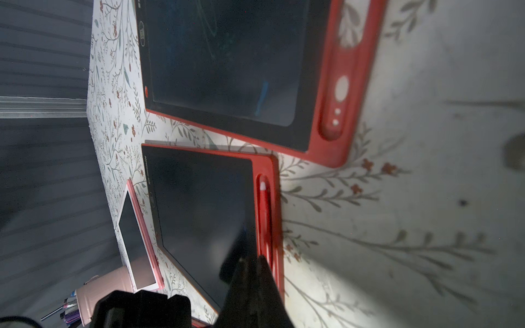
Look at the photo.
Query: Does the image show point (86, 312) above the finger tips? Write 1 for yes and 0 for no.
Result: 0
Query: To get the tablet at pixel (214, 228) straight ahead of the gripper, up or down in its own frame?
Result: down
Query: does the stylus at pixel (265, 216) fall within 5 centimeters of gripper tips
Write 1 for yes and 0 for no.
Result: 1
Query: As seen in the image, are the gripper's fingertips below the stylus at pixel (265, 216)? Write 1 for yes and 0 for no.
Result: 1
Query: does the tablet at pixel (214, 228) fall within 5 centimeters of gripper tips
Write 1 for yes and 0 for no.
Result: 0
